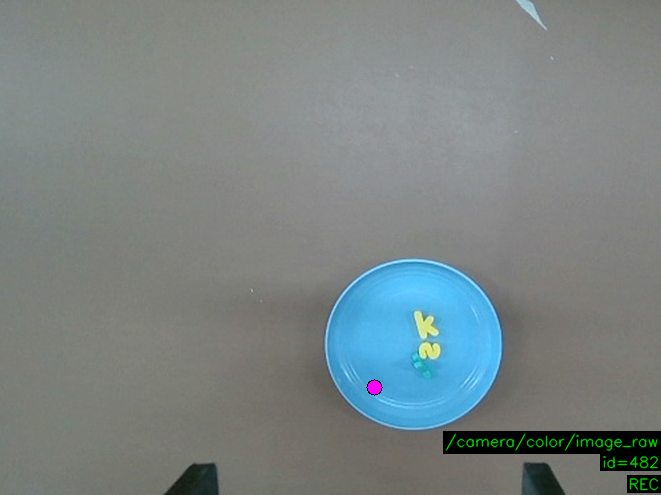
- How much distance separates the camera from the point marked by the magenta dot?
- 60.2 cm.
